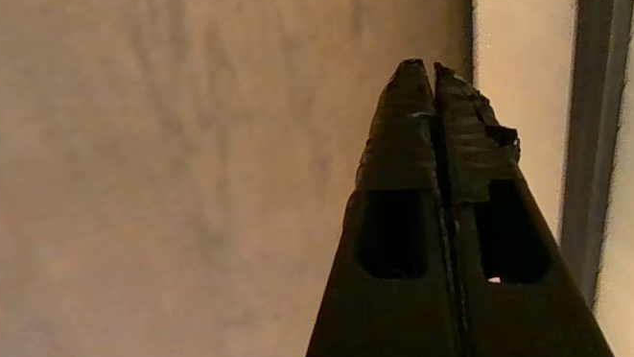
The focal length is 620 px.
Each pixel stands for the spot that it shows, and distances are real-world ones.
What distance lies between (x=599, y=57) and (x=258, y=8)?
11.77 inches

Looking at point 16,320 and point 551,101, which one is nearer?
point 551,101

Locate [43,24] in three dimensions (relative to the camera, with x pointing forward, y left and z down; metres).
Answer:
(0.449, 0.195, -0.111)

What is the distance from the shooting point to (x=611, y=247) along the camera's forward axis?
0.945ft

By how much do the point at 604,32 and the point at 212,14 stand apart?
316mm

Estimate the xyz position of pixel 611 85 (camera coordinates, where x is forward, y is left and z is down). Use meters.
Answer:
(0.244, -0.123, -0.038)

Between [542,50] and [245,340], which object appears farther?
[245,340]

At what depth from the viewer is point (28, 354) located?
603 mm

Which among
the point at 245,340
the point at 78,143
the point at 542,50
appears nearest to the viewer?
the point at 542,50

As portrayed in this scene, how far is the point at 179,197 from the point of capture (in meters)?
0.554

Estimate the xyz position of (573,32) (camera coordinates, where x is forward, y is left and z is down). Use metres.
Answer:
(0.276, -0.121, -0.069)

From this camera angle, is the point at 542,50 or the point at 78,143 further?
the point at 78,143

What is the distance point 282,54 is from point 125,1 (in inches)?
4.95

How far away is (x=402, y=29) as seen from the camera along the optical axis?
51.5cm

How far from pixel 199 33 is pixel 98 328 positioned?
0.997 ft

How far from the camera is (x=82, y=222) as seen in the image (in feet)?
1.784

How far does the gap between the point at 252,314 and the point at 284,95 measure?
0.244 m

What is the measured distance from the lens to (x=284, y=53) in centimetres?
50.3

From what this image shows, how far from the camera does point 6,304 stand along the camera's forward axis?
57.0 centimetres

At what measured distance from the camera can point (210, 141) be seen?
0.532 m

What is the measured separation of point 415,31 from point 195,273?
30.4 cm

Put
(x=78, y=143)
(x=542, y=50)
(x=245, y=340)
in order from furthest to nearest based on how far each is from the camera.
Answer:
(x=245, y=340)
(x=78, y=143)
(x=542, y=50)

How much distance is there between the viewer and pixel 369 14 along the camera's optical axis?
0.502 meters
